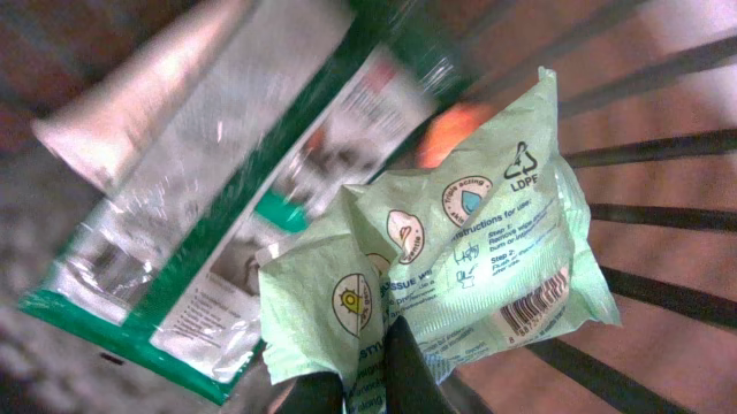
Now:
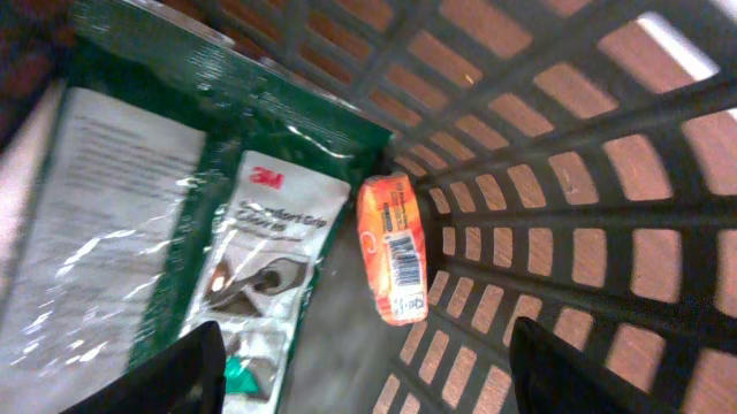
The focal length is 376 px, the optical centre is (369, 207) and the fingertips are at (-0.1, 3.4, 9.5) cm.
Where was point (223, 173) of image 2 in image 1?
[355, 53]
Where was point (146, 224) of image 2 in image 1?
[292, 70]
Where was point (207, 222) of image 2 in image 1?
[329, 89]
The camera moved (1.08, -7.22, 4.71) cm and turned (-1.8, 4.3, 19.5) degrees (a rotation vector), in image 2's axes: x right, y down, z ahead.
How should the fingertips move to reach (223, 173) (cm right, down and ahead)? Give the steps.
Same point in image 1: (355, 53)
Lens distortion: small
Corrected for the turn = (355, 53) rotated by (1.8, -4.3, -19.5) degrees = (273, 56)
Shift in y = 56 - 173 = -117 px
Pixels from centre = 56 - 207 = -151 px
Depth = (focal length * move down - pixels from centre * move ahead) / shift = (376 * (-7.22) - (-151) * 4.71) / (-117) = (-2714.72 - (-711.21)) / (-117) = -2003.51 / (-117) = 17.1 cm
Right of the camera = (x - centre x) * depth / focal length = (223 - 369) * 17.1 / 376 = -6.6 cm
Down from the camera = (y - centre y) * depth / focal length = (173 - 207) * 17.1 / 376 = -1.5 cm
From the fingertips = (right, down, depth) - fingertips = (-6.6, -1.5, 17.1) - (-0.1, 3.4, 9.5) = (-6.5, -4.9, 7.6) cm
If I closed now, would that point be between the fingertips? no
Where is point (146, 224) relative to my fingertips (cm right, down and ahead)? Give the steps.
Same point in image 1: (292, 70)
Lens distortion: small
Corrected for the turn = (292, 70) rotated by (1.8, -4.3, -19.5) degrees = (216, 93)
Shift in y = 93 - 224 = -131 px
Pixels from centre = 93 - 207 = -114 px
Depth = (focal length * move down - pixels from centre * move ahead) / shift = (376 * (-7.22) - (-114) * 4.71) / (-131) = (-2714.72 - (-536.94)) / (-131) = -2177.78 / (-131) = 16.6 cm
Right of the camera ~ -10.0 cm
Down from the camera ~ 0.8 cm
From the fingertips = (right, down, depth) - fingertips = (-10.0, 0.8, 16.6) - (-0.1, 3.4, 9.5) = (-9.9, -2.6, 7.1) cm
If I closed now, would that point be between the fingertips? no
